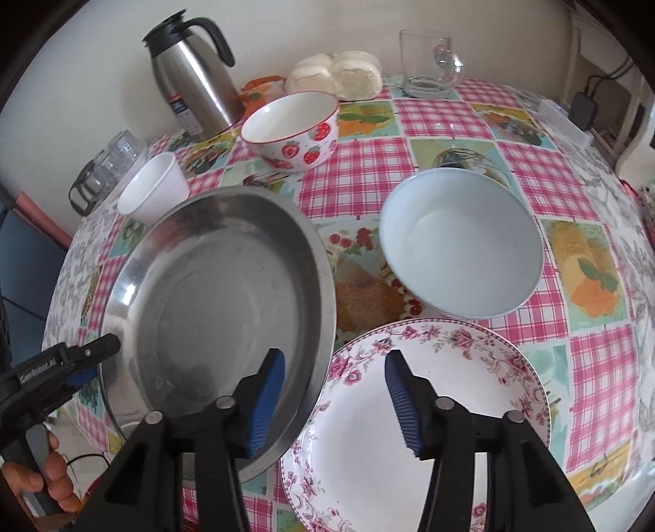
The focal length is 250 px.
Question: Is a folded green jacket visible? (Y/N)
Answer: N.

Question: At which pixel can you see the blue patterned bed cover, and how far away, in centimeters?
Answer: I'd need a view that shows the blue patterned bed cover, and this one doesn't.

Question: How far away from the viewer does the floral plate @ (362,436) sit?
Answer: 14.7 cm.

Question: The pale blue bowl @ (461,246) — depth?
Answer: 16.8 cm.

